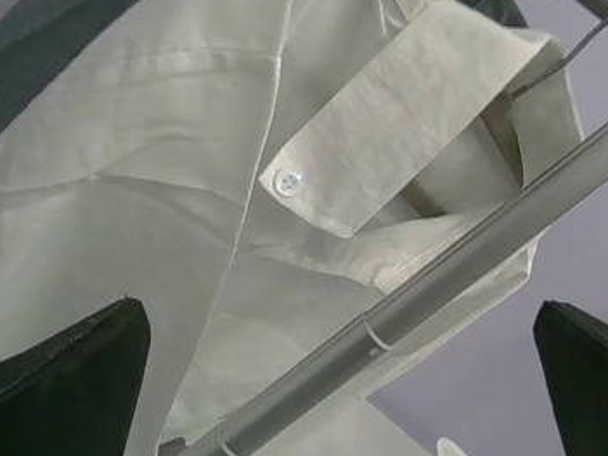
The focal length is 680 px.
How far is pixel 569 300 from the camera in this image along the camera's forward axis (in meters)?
1.018

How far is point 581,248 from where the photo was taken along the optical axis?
3.195ft

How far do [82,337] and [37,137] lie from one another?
12.3 cm

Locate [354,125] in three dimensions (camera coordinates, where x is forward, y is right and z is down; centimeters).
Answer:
(25.8, 2.0, -3.9)

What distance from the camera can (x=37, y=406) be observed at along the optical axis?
0.100 metres

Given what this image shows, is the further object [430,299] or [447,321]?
[447,321]

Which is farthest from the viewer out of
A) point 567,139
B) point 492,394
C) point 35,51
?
point 492,394

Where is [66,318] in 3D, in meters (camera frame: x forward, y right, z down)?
(0.269, -0.092, 0.035)

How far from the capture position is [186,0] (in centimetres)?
21.1

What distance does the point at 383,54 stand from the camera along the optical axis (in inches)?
9.90

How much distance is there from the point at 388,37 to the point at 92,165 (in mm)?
119

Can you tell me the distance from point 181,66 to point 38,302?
0.353 ft

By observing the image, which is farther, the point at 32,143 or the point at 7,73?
the point at 7,73

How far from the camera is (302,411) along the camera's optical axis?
328mm

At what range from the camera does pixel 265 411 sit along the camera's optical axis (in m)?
0.330

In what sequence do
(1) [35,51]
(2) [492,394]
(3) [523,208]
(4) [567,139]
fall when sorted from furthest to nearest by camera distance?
(2) [492,394] → (1) [35,51] → (4) [567,139] → (3) [523,208]

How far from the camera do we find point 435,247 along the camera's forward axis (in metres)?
0.317

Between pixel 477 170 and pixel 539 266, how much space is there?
712 millimetres

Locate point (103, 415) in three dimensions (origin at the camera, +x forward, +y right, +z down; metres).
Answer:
(0.125, -0.036, 0.034)

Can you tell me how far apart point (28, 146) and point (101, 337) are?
0.394ft

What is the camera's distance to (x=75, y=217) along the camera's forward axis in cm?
24.1

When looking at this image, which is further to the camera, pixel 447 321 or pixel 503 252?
pixel 447 321

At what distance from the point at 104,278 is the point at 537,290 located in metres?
0.872
